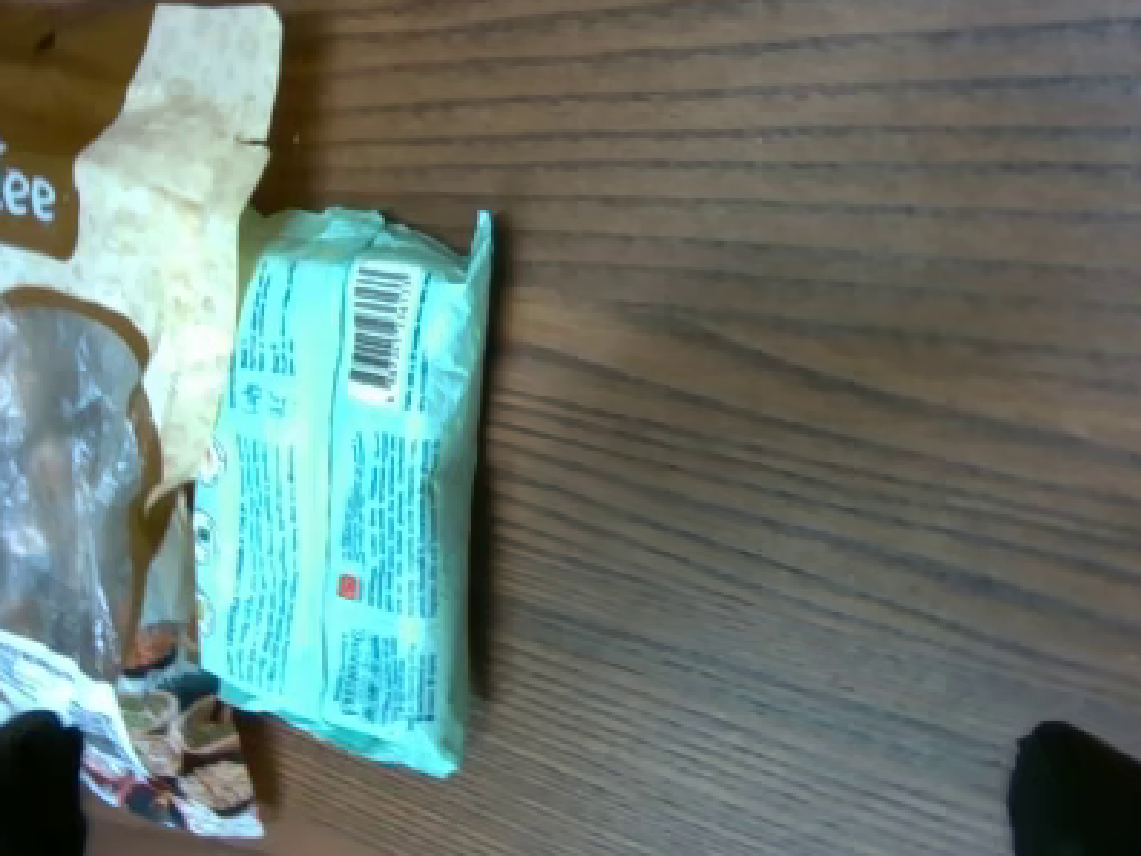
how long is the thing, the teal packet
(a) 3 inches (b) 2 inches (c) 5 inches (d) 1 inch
(c)
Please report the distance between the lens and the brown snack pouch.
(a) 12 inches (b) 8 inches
(b)
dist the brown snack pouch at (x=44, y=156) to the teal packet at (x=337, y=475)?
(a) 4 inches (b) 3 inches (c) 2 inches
(a)
